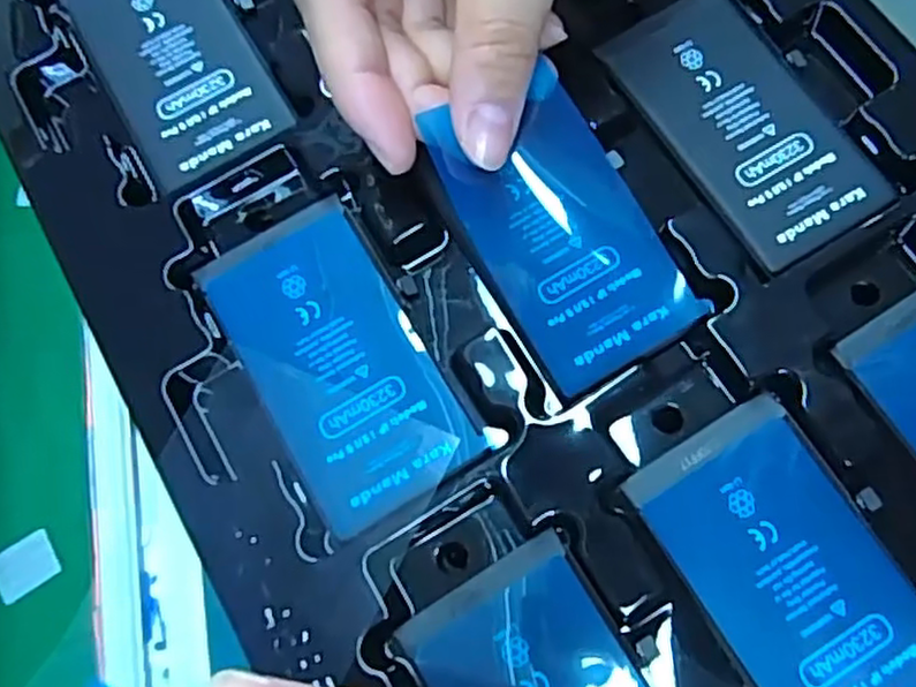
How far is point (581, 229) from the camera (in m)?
0.191
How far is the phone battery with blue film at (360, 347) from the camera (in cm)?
20.0
